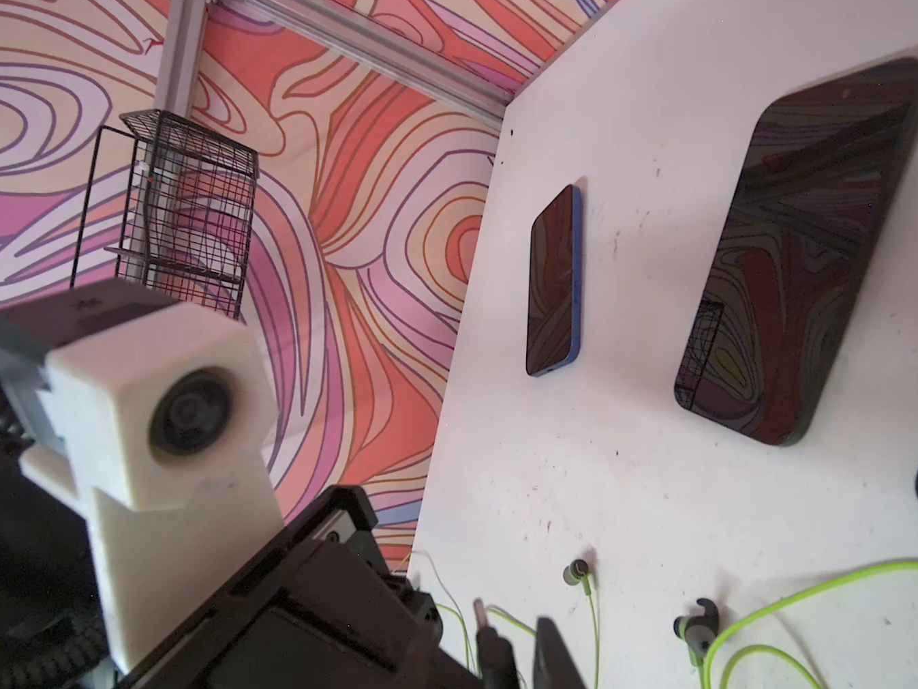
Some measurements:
To point right at the blue-edged phone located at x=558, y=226, the image-frame shift for the gripper is up.
From the hand's current position, the blue-edged phone is to the right.
Along where the gripper points, the separation between its tips and the blue-edged phone is 36.0 centimeters.
